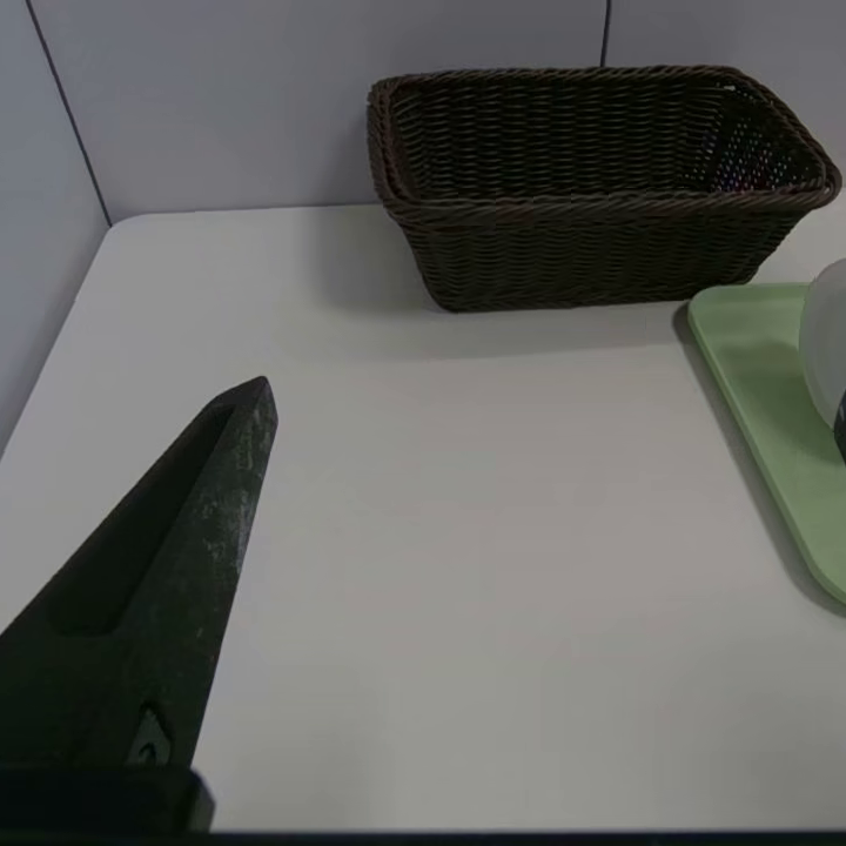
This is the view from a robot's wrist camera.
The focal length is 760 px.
The brown basket at pixel (x=639, y=213) — real length?
About 290mm, I think.
